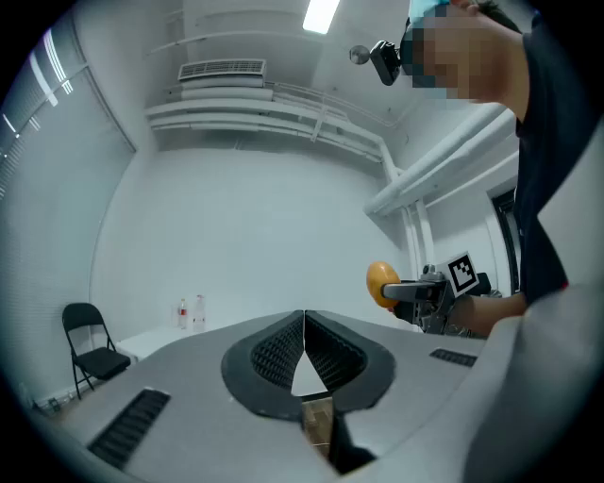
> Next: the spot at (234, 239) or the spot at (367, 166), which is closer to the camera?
the spot at (234, 239)
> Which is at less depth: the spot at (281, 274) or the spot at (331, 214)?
the spot at (281, 274)
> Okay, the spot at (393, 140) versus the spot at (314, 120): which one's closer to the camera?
the spot at (314, 120)
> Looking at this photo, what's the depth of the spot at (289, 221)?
1.41 m
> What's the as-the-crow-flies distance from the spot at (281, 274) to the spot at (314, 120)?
1.76 m
